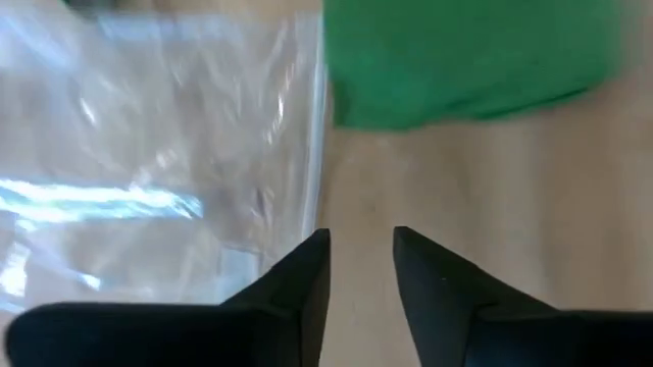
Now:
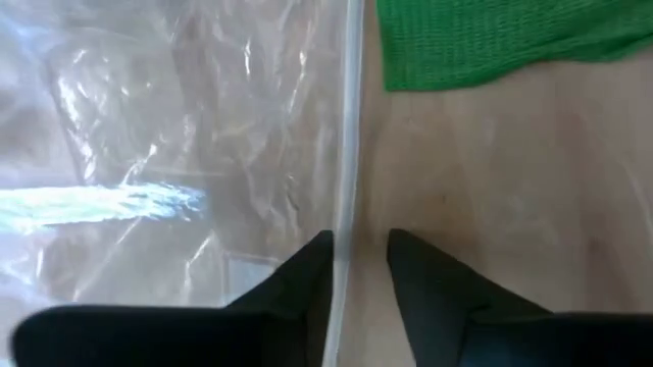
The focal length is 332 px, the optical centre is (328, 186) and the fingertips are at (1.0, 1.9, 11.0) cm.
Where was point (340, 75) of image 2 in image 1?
[309, 120]
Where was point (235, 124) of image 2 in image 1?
[225, 147]
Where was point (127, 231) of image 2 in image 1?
[137, 226]
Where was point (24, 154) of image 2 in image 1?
[55, 160]
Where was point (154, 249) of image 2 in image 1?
[160, 240]
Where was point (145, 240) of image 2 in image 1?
[152, 232]
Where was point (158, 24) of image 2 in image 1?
[166, 67]
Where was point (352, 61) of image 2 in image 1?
[318, 110]
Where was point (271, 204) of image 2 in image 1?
[253, 208]
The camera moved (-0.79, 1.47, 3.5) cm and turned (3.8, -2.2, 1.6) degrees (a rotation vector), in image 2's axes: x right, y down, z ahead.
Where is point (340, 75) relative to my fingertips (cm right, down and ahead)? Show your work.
In image 1: (309, 120)
Lens distortion: small
Corrected for the turn = (309, 120) rotated by (-3.8, 2.2, -1.6) degrees = (320, 143)
Disparity in y = 143 − 75 = 68 px
Pixels from centre = 143 − 186 = -43 px
Depth = (focal length × move down − pixels from centre × move ahead) ÷ disparity = (332 × 1.47 − (-43) × 3.5) ÷ 68 = (488.04 − (-150.5)) ÷ 68 = 638.54 ÷ 68 = 9.4 cm
Right of the camera = (x − centre x) × depth ÷ focal length = (340 − 328) × 9.4 ÷ 332 = 0.3 cm
Down from the camera = (y − centre y) × depth ÷ focal length = (75 − 186) × 9.4 ÷ 332 = -3.1 cm
Offset = (right, down, depth) − fingertips = (0.3, -3.1, 9.4) − (1.0, 1.9, 11.0) = (-0.7, -5.0, -1.6) cm
Is that point where the fingertips would close? no
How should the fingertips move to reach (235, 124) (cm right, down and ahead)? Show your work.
In image 1: (225, 147)
Lens distortion: small
Corrected for the turn = (225, 147) rotated by (-3.8, 2.2, -1.6) degrees = (239, 172)
Disparity in y = 172 − 124 = 48 px
Pixels from centre = 172 − 186 = -14 px
Depth = (focal length × move down − pixels from centre × move ahead) ÷ disparity = (332 × 1.47 − (-14) × 3.5) ÷ 48 = (488.04 − (-49)) ÷ 48 = 537.04 ÷ 48 = 11.2 cm
Right of the camera = (x − centre x) × depth ÷ focal length = (235 − 328) × 11.2 ÷ 332 = -3.1 cm
Down from the camera = (y − centre y) × depth ÷ focal length = (124 − 186) × 11.2 ÷ 332 = -2.1 cm
Offset = (right, down, depth) − fingertips = (-3.1, -2.1, 11.2) − (1.0, 1.9, 11.0) = (-4.1, -4.0, 0.2) cm
Is that point where the fingertips would close? no
